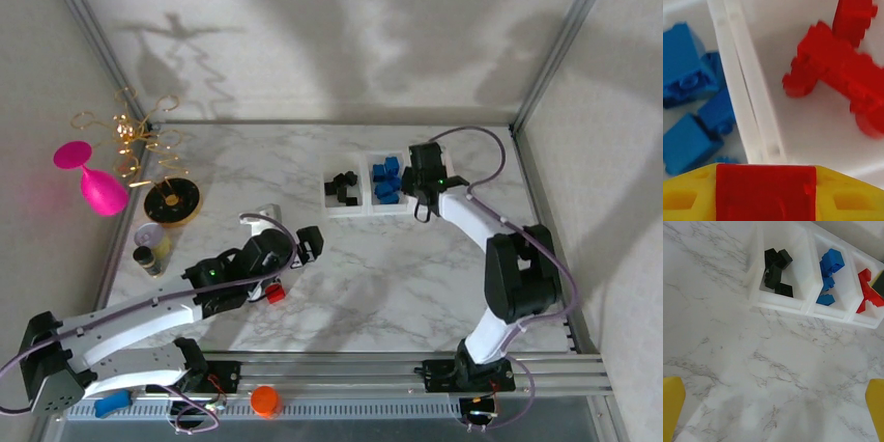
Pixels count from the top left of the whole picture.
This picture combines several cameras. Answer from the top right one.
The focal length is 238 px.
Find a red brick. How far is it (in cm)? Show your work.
Pixel: (765, 196)
Opposite edges: (715, 196), (815, 196)
Size in pixels = 815 - 715 = 100 px
Real size: about 2.7 cm
Distance from the camera = focal length * real size / size in pixels = 238 * 2.7 / 100 = 6.4 cm
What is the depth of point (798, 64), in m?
0.18
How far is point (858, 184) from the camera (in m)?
0.07
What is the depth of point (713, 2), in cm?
16.3
